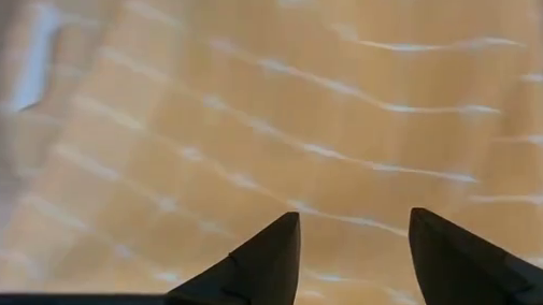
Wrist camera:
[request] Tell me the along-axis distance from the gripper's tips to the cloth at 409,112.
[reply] 92 millimeters
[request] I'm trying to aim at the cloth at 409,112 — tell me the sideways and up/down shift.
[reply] Right: 36 millimeters / up: 20 millimeters
